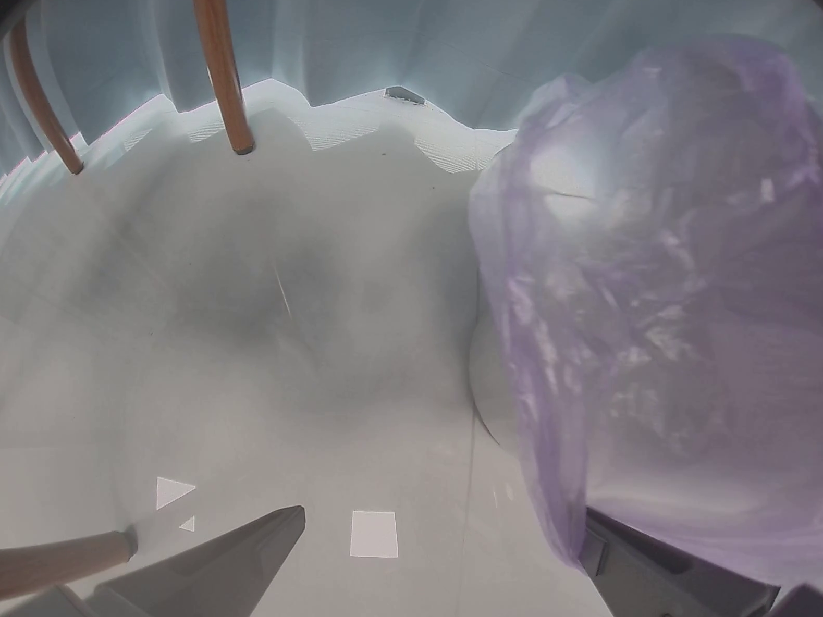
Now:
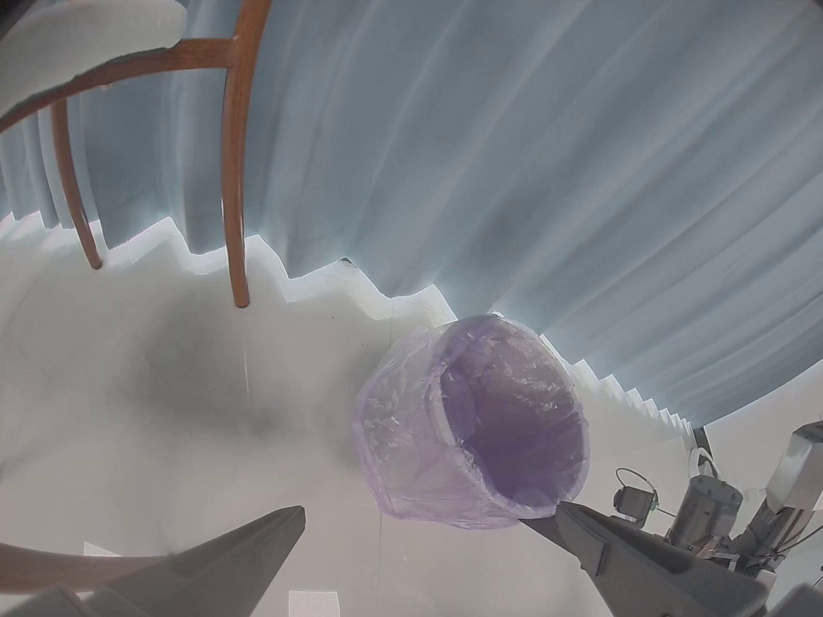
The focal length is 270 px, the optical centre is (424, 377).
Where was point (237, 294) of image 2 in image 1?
[235, 136]
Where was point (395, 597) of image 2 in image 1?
[482, 592]
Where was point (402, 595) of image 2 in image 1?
[493, 589]
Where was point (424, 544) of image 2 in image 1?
[533, 509]
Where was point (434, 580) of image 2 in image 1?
[542, 564]
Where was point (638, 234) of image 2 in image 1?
out of view
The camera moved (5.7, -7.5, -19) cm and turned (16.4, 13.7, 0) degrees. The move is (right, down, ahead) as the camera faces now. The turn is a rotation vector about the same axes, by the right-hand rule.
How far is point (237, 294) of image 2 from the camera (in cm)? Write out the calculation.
Match in image 1: (235, 136)
Lens distortion: too large to triangulate
Estimated depth: about 41.4 cm
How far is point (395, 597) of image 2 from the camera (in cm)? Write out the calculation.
Match in image 1: (482, 592)
Lens distortion: too large to triangulate
Estimated depth: about 35.2 cm
